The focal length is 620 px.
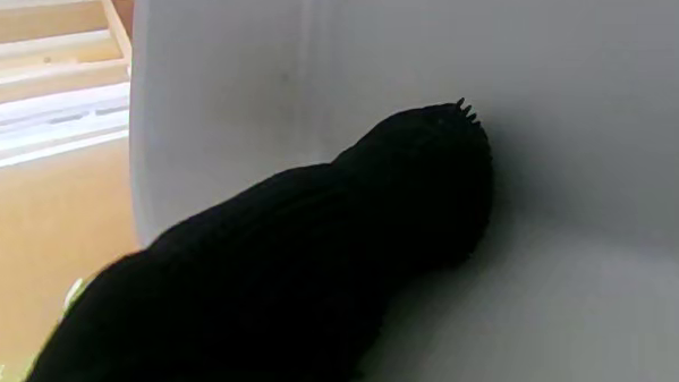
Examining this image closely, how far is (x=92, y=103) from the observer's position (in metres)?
0.360

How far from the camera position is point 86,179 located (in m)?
0.370

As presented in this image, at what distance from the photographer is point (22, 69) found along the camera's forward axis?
1.101ft

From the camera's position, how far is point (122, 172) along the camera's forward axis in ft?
1.253
